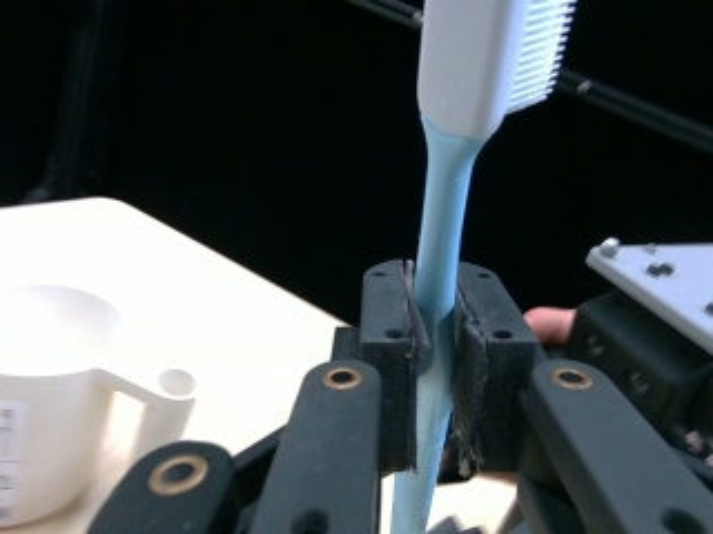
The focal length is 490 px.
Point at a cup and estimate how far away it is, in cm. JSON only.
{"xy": [38, 441], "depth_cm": 20.9}
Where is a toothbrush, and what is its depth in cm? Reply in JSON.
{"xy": [491, 38], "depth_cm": 7.1}
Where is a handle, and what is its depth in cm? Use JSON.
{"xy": [159, 388], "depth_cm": 21.3}
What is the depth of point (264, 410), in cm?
36.3
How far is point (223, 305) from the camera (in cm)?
46.6
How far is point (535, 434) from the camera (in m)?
0.070
